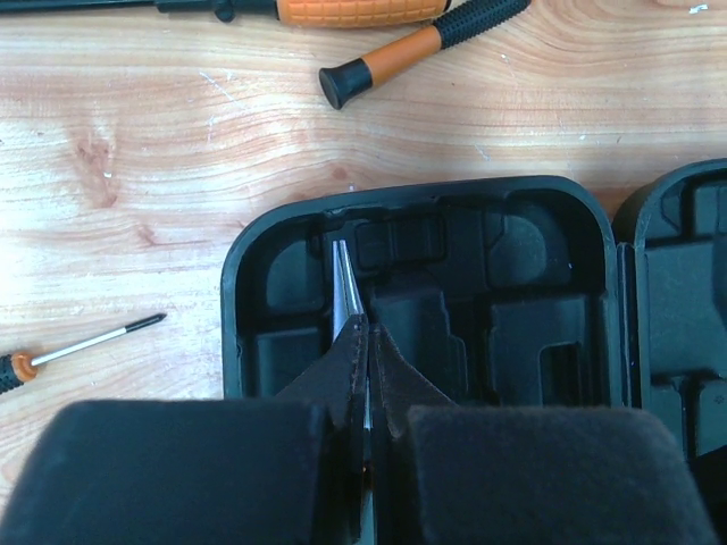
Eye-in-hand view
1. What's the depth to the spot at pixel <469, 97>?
I'd say 18.4 centimetres.
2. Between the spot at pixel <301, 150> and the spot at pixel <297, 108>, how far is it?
~1.6 centimetres
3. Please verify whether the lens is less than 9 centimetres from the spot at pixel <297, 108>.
Nope.
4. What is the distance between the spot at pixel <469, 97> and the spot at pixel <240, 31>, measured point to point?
Around 9.5 centimetres.
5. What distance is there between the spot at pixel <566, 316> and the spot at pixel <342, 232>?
approx 9.1 centimetres
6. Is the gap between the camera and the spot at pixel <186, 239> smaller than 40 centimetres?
Yep.
